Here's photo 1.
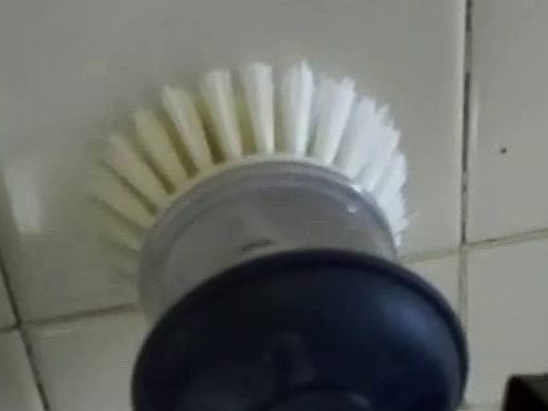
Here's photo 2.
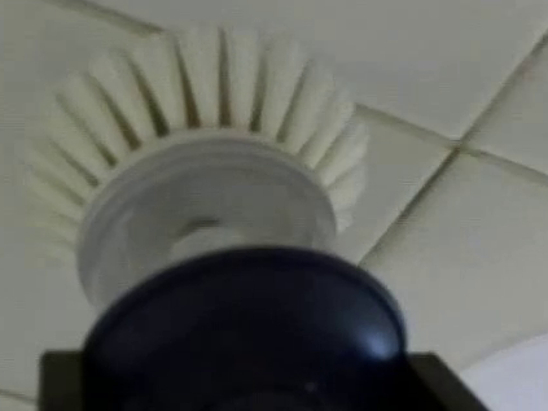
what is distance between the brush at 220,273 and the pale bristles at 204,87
5.6 cm
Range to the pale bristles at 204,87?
19.0 cm
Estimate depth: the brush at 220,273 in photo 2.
14.6 cm
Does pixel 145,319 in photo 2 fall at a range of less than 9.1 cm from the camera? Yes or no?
no
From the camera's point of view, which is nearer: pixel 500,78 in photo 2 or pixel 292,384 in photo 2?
pixel 292,384 in photo 2
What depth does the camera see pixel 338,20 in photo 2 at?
19.8 cm
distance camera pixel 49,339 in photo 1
23.8 cm
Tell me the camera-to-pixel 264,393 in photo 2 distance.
15.0 cm
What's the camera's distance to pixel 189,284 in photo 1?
16.6 cm
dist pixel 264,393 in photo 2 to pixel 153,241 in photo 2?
4.0 cm
